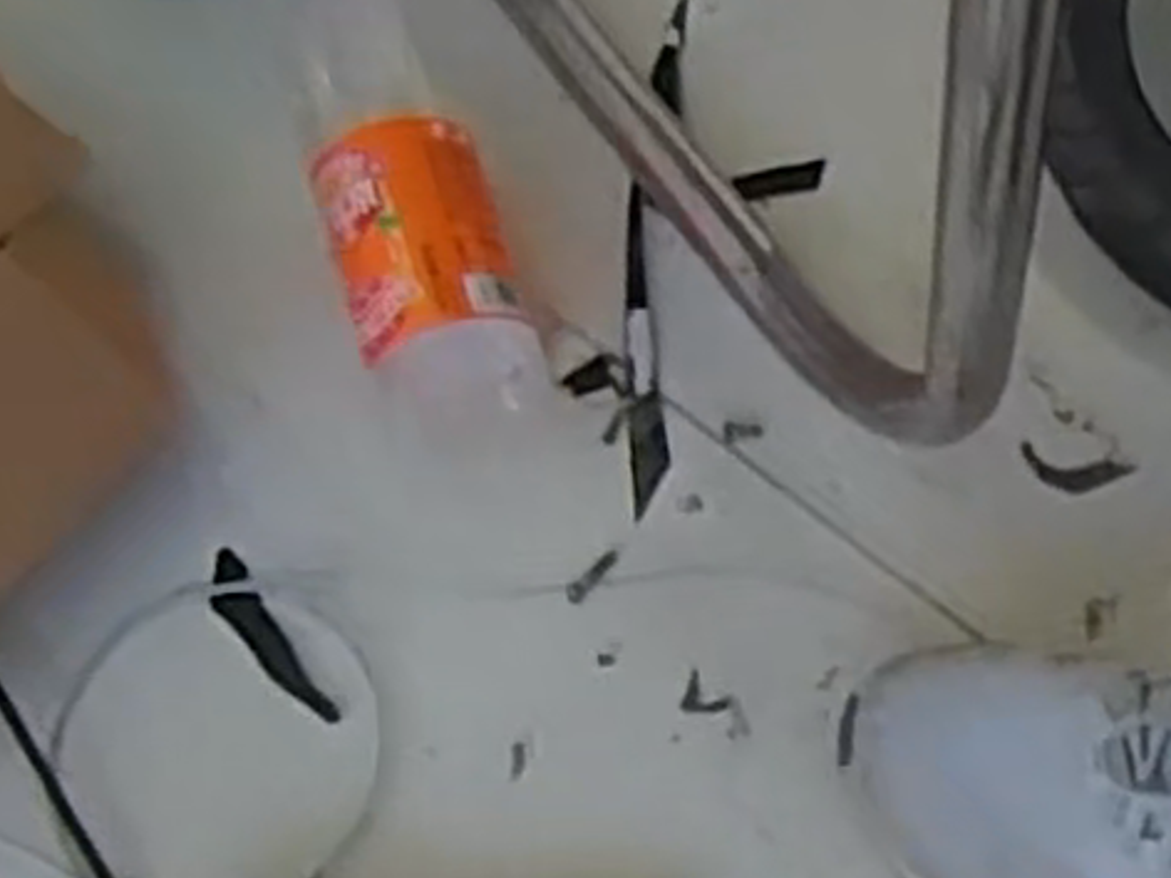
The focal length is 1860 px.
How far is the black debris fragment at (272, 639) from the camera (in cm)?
67.9
